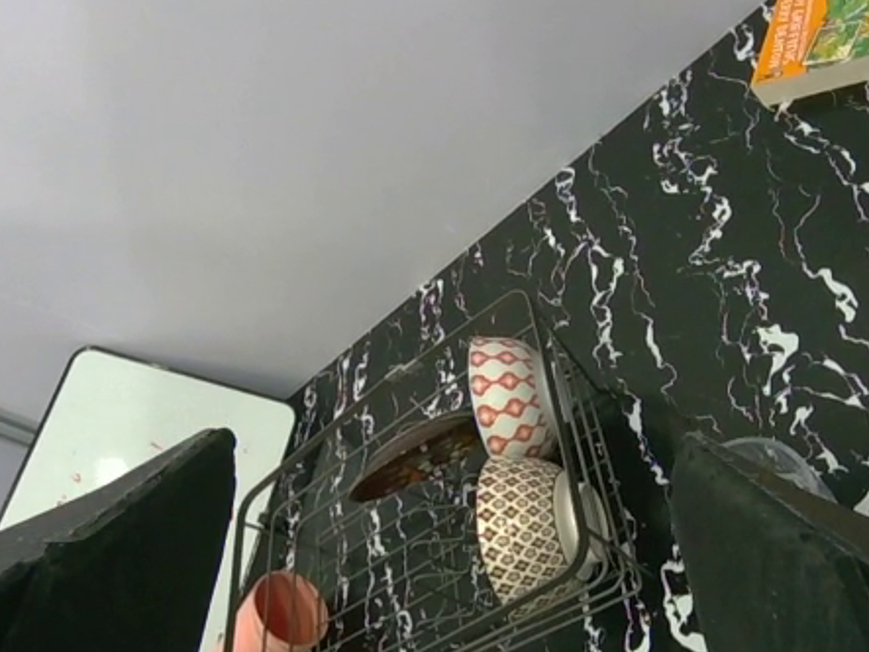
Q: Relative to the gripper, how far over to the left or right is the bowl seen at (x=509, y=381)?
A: right 44 mm
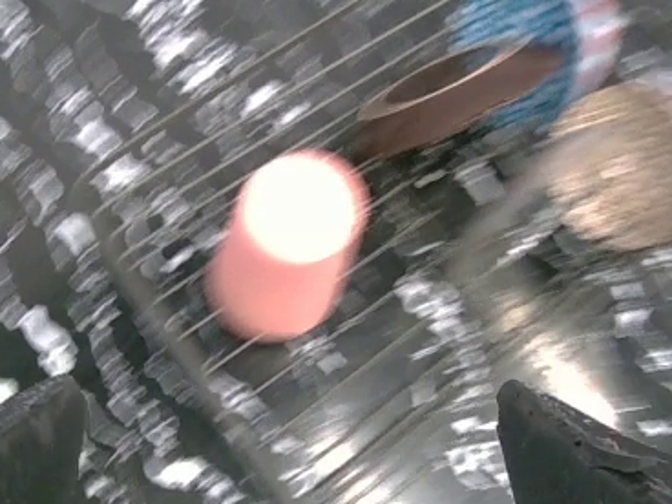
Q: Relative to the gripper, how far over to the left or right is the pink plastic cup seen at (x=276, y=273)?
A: left 13 mm
